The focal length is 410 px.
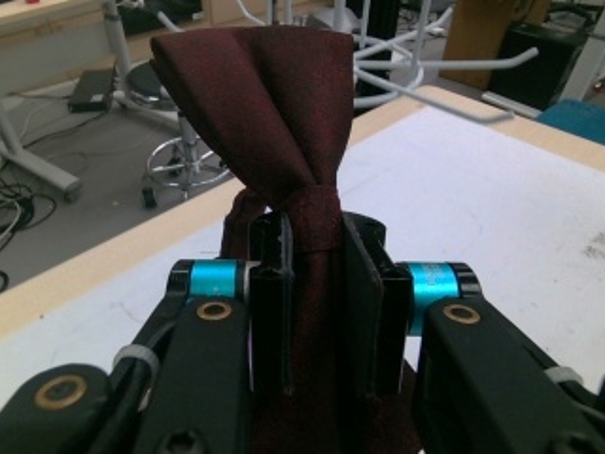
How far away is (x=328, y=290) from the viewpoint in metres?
0.099

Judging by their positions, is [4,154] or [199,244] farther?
[4,154]

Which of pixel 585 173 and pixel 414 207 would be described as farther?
pixel 585 173

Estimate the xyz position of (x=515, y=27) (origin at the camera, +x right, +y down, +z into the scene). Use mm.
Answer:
(1016, -957, 2028)

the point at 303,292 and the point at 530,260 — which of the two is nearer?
the point at 303,292

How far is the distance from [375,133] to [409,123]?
2.30 inches

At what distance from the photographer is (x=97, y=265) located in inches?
15.79

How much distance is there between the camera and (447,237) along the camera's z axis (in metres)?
0.433

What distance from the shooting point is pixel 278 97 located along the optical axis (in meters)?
0.112

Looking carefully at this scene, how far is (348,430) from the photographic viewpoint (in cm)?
9.4

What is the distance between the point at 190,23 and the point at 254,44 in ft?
9.331

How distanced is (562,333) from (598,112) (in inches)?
66.83

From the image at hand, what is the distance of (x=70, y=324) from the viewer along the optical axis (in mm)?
335

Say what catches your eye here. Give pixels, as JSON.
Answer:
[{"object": "bow tie", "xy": [275, 103]}]

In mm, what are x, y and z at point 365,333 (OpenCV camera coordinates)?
(13, 22, 84)

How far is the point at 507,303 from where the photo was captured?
1.224 feet

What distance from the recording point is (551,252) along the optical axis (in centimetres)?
42.4

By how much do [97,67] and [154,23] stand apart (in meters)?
0.490
